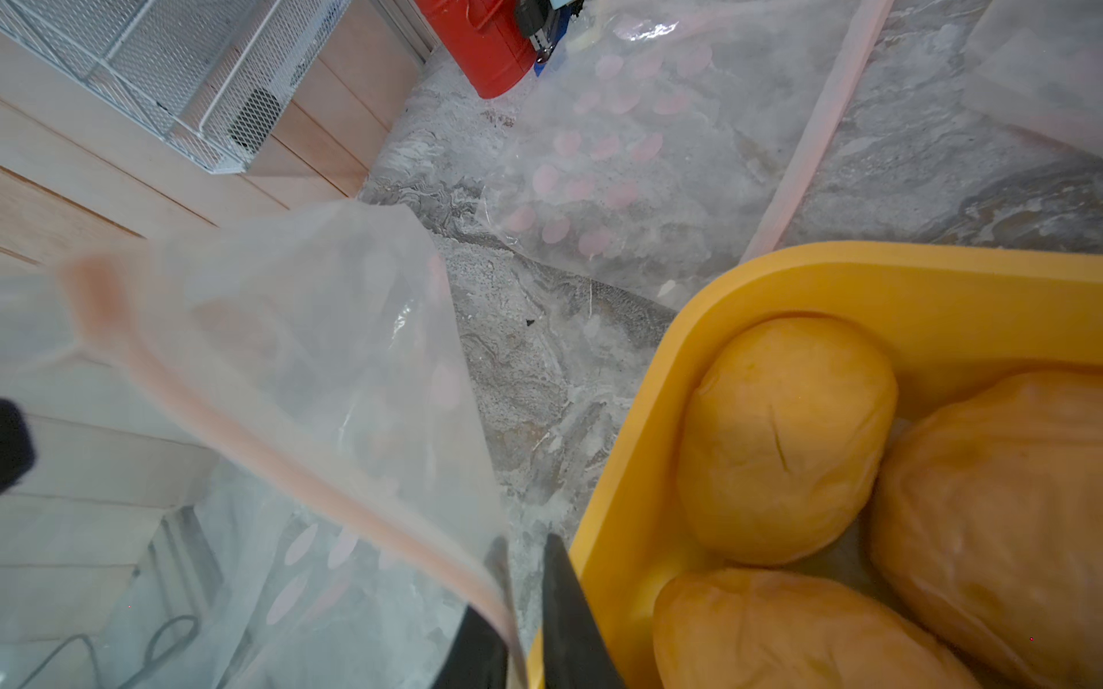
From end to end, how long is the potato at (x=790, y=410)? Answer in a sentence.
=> The maximum extent of the potato at (x=790, y=410) is roughly 8 cm.
